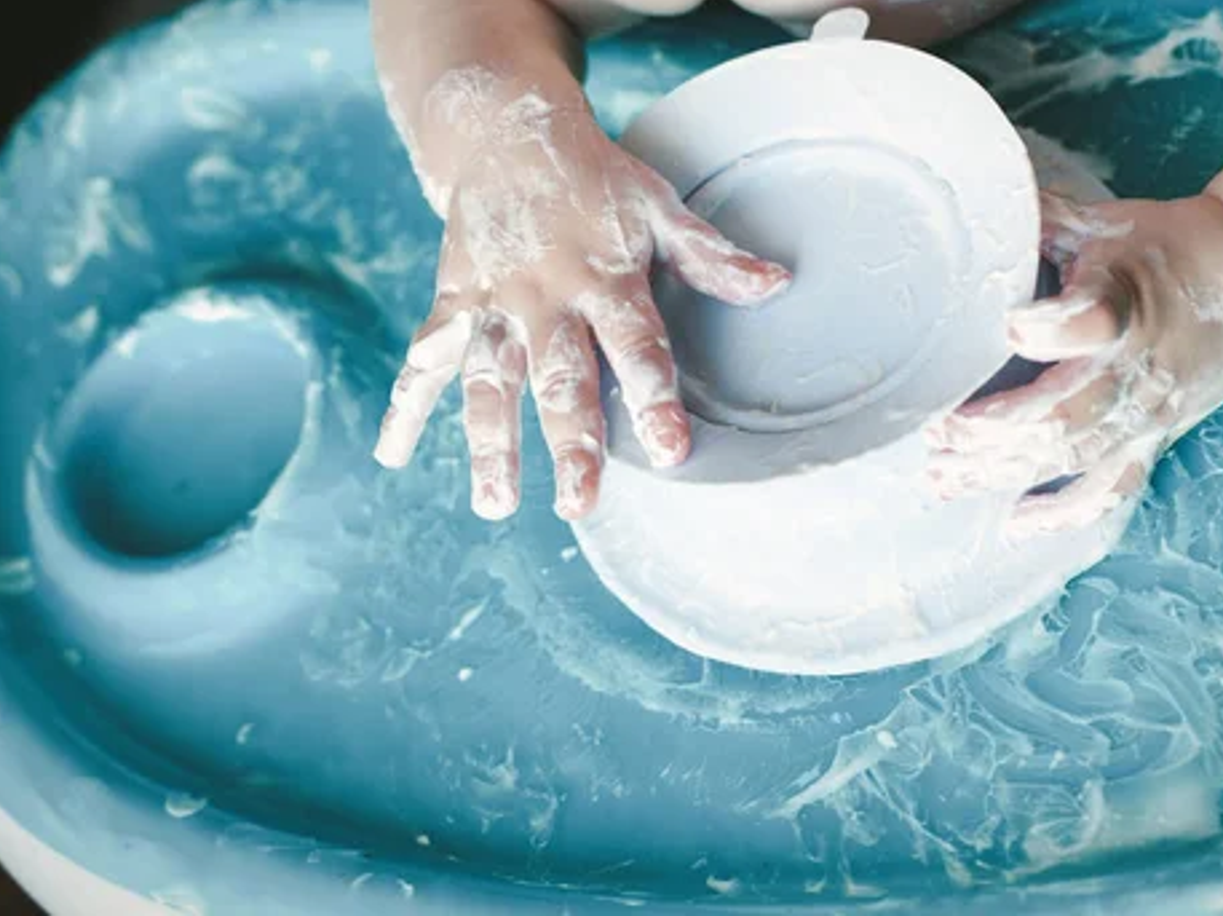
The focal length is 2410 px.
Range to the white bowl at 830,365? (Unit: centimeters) 63 centimeters
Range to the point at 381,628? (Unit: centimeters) 70 centimeters
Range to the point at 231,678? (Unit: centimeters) 70 centimeters
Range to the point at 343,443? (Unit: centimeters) 73 centimeters
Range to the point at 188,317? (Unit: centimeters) 77 centimeters
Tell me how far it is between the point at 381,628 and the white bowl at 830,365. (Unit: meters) 0.16 meters
